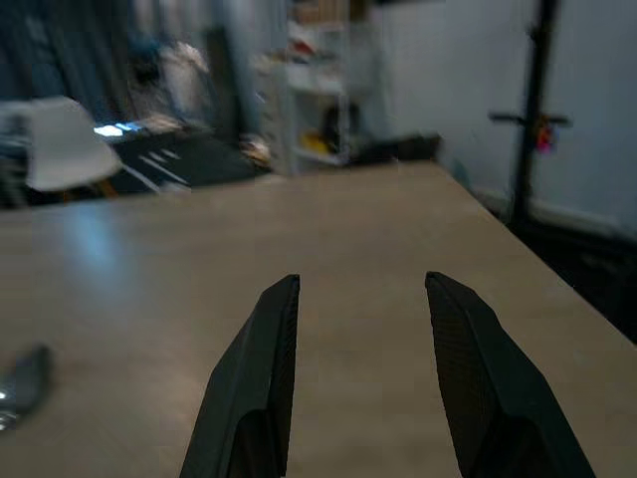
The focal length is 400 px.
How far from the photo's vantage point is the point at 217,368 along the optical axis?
0.074 meters

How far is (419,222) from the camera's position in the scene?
1.600ft

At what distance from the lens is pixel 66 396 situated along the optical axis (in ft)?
0.964

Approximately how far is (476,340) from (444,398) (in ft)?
0.074

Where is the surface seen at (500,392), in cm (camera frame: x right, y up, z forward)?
(3.0, -2.7, 6.7)

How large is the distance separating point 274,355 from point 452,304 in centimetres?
4.1

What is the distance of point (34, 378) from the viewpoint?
29.1 centimetres

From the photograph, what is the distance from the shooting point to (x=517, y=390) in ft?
0.221

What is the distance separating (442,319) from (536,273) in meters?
0.332

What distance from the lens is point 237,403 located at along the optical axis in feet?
0.213

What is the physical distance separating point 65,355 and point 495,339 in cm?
36.4

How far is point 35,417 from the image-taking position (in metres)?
0.279

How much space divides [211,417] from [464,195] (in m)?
0.531

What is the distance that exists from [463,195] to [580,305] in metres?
0.238

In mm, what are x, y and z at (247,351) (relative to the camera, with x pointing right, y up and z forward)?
(-13, -22, 74)

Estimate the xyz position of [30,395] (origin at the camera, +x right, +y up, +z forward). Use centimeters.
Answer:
(-20.3, -11.5, 28.1)

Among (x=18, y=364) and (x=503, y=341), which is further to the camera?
(x=18, y=364)

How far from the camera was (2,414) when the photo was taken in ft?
0.898

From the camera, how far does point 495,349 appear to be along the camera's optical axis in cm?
7.4
